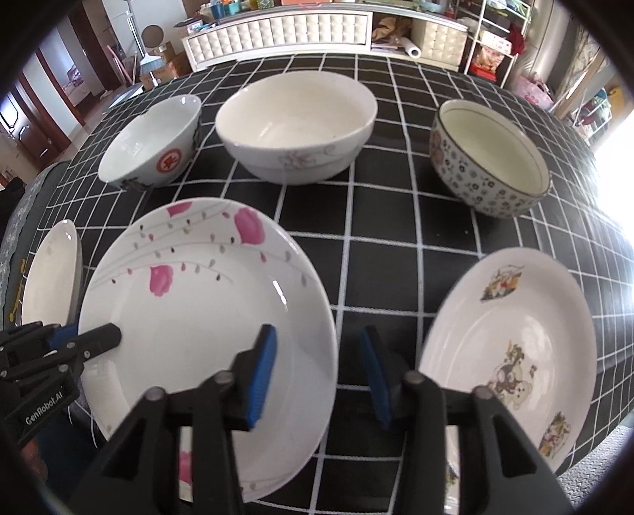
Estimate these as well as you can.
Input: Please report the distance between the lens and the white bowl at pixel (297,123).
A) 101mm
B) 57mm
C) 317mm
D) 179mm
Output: D
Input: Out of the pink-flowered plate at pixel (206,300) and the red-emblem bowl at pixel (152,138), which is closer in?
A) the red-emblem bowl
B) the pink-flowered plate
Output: B
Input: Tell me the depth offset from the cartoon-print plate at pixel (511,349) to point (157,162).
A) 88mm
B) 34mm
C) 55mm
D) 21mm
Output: D
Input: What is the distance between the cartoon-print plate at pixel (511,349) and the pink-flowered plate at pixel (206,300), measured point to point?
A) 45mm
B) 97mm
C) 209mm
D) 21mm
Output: C
